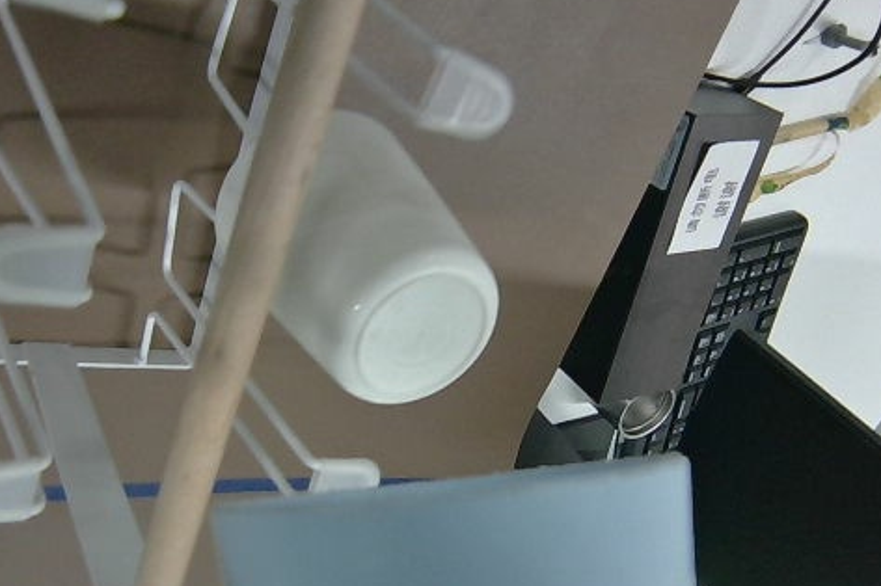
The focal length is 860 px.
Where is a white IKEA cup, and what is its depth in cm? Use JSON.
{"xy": [388, 294], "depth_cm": 24.0}
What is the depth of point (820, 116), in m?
0.682
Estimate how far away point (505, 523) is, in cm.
10.8
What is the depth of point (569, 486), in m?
0.108
